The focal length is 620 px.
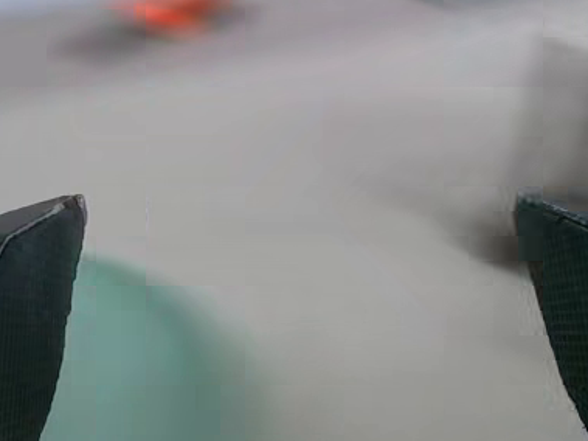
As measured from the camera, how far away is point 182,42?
0.46 m

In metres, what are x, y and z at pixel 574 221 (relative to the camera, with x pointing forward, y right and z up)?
(0.088, 0.039, 0.000)

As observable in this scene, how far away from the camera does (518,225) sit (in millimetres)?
104

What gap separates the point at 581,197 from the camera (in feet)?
0.97

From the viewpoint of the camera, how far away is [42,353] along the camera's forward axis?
80mm

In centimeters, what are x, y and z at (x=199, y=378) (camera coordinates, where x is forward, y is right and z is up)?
(20.6, -3.1, -5.2)

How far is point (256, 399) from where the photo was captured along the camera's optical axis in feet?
0.66

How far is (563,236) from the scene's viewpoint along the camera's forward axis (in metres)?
0.09

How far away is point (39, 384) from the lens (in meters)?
0.08

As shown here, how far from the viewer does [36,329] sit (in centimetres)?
7.8

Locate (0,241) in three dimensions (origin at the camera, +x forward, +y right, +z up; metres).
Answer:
(0.071, -0.035, -0.003)

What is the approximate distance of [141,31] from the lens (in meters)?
0.47
